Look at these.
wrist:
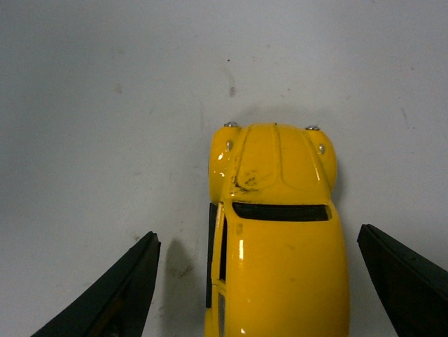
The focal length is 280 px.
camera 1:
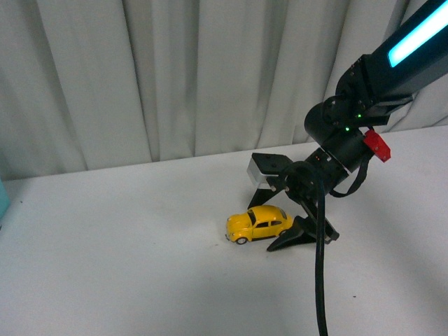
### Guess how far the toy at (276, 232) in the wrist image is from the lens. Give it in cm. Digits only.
8.2

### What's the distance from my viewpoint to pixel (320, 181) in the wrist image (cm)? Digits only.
9.6

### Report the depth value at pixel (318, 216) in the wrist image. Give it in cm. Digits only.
8.6

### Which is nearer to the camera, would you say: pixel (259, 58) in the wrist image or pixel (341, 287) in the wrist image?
pixel (341, 287) in the wrist image

